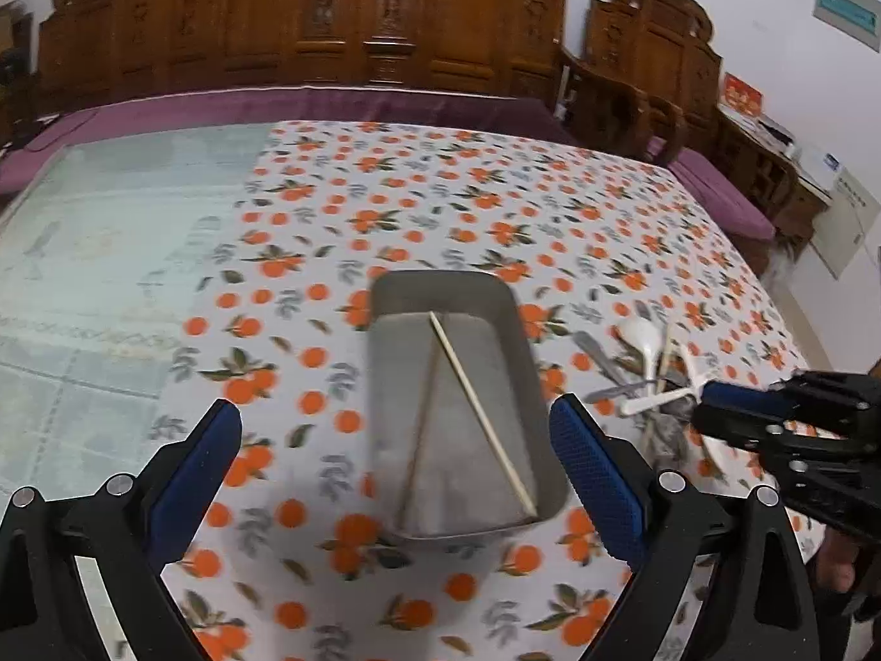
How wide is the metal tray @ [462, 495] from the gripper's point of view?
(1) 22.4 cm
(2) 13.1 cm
(2) 13.1 cm

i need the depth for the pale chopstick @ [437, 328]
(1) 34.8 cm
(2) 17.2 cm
(1) 34.8 cm

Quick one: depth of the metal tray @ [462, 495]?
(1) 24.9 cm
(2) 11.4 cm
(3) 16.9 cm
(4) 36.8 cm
(1) 24.9 cm

